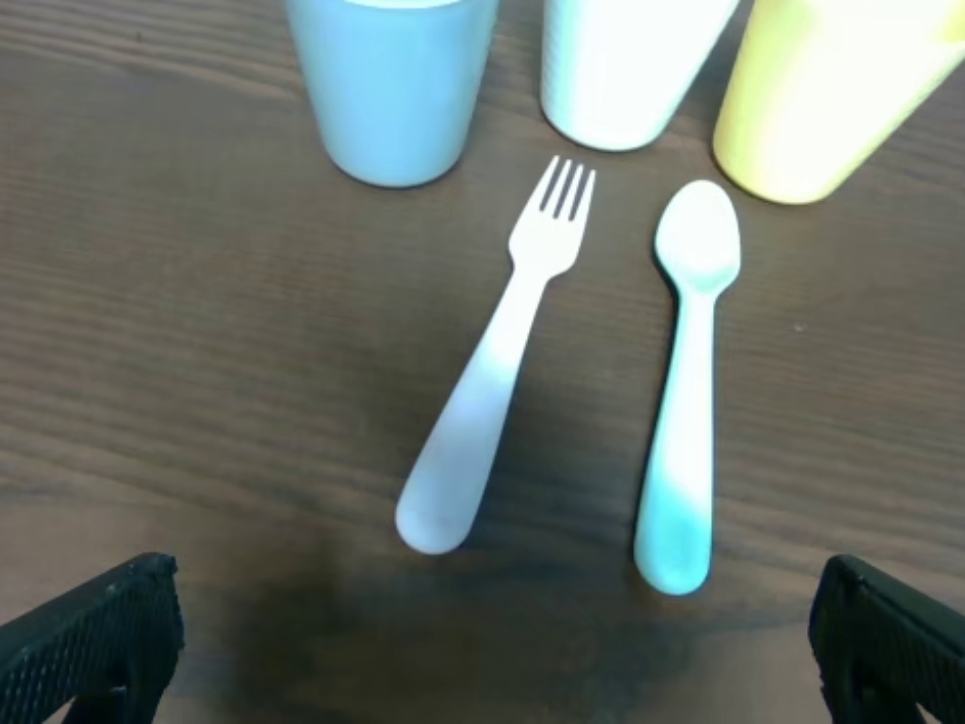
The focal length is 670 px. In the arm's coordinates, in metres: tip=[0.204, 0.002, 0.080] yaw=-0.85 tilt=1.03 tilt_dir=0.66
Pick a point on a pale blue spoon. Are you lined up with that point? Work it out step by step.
Pale blue spoon: at (683, 377)
Where the gripper would land if lowered vertically: (442, 678)
Offset right in the picture ≈ 0.077 m
Offset up in the picture ≈ 0.094 m
Picture right, in the arm's axes = (cos(yaw), sin(yaw)) = (cos(-0.85), sin(-0.85)) = (0.660, -0.751)
Picture up, in the arm's axes = (-sin(yaw), cos(yaw)) = (0.751, 0.660)
Move = offset right * picture right + offset up * picture up = 0.077 * (0.660, -0.751) + 0.094 * (0.751, 0.660) = (0.121, 0.004) m
New position = tip + move = (0.204, 0.002) + (0.121, 0.004) = (0.325, 0.006) m
Distance to move = sqrt(0.121^2 + 0.004^2) = 0.121 m
Lined up (within 0.02 m)? 0.121 >= 0.02, so no
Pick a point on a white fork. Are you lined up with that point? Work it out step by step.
White fork: at (493, 377)
Where the gripper would land if lowered vertically: (442, 678)
Offset right in the picture ≈ 0.013 m
Offset up in the picture ≈ 0.090 m
Picture right, in the arm's axes = (cos(yaw), sin(yaw)) = (cos(-0.85), sin(-0.85)) = (0.660, -0.751)
Picture up, in the arm's axes = (-sin(yaw), cos(yaw)) = (0.751, 0.660)
Move = offset right * picture right + offset up * picture up = 0.013 * (0.660, -0.751) + 0.090 * (0.751, 0.660) = (0.076, 0.050) m
New position = tip + move = (0.204, 0.002) + (0.076, 0.050) = (0.280, 0.052) m
Distance to move = sqrt(0.076^2 + 0.050^2) = 0.091 m
Lined up (within 0.02 m)? 0.091 >= 0.02, so no
